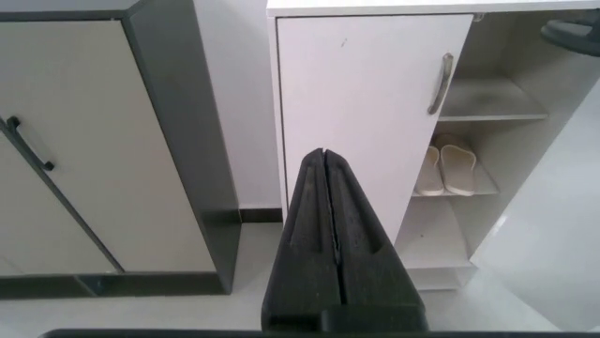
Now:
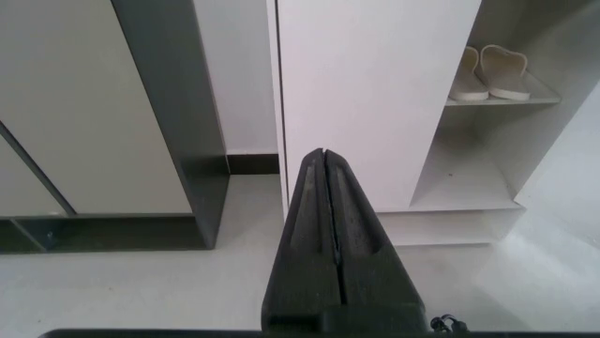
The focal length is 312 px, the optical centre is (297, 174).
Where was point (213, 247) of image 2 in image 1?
[230, 292]
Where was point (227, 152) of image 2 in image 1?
[239, 206]
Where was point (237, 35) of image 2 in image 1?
[250, 128]
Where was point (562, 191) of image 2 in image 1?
[502, 260]
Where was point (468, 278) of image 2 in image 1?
[434, 319]
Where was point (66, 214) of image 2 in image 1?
[116, 272]
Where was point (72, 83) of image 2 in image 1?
[138, 200]
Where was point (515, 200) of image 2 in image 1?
[470, 260]
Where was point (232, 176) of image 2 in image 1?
[243, 226]
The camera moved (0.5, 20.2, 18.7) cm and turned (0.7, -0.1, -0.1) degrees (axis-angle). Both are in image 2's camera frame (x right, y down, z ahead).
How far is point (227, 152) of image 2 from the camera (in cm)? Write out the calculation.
Same point in image 1: (239, 206)
Lens distortion: small
Corrected for the turn = (239, 206) rotated by (-0.7, 0.1, 0.1) degrees = (239, 210)
Disparity in y = 210 - 152 = 58 px
Pixels from centre = 210 - 174 = 36 px
Depth = (focal length * move down - pixels from centre * move ahead) / disparity = (312 * 20.2 - 36 * 18.7) / 58 = (6302.4 - 673.2) / 58 = 5629.2 / 58 = 97.1 cm
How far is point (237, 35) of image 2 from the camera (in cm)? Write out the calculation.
Same point in image 1: (250, 128)
Lens distortion: small
Corrected for the turn = (250, 128) rotated by (-0.7, 0.1, 0.1) degrees = (251, 132)
Disparity in y = 132 - 35 = 97 px
Pixels from centre = 132 - 174 = -42 px
Depth = (focal length * move down - pixels from centre * move ahead) / disparity = (312 * 20.2 - (-42) * 18.7) / 97 = (6302.4 - (-785.4)) / 97 = 7087.8 / 97 = 73.1 cm
